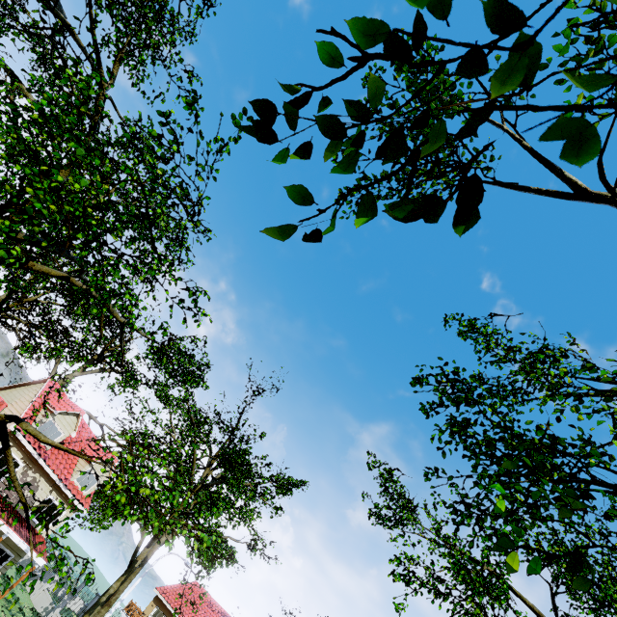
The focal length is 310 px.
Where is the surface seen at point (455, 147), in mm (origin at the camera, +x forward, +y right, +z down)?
(10797, 5145, -5651)

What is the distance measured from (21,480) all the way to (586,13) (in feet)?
103

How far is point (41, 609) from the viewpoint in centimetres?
2675

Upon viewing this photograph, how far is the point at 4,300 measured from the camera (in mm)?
29875

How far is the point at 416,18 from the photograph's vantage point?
1022 mm

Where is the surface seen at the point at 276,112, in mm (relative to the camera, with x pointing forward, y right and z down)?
(914, -96, -581)

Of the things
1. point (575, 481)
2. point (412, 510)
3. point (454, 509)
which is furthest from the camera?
point (412, 510)

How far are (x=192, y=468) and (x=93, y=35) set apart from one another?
31.6 metres

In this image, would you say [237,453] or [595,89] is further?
[237,453]

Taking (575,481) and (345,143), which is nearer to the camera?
(345,143)

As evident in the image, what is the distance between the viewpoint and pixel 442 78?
8.54 meters

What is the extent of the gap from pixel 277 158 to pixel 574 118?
0.91 meters

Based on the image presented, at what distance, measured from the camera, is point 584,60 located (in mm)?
6098

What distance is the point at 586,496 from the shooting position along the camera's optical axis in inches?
94.1

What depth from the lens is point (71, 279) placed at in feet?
25.2

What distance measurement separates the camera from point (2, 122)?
7.73m

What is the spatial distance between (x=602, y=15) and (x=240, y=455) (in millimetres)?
29948

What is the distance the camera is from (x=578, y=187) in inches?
342

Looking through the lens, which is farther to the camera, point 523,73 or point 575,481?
point 575,481

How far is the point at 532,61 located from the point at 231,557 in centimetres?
3459

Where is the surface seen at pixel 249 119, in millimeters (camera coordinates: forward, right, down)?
(4316, -830, -2651)

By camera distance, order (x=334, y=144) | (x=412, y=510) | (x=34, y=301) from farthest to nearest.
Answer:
(x=34, y=301) > (x=412, y=510) > (x=334, y=144)

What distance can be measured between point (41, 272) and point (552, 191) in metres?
14.0
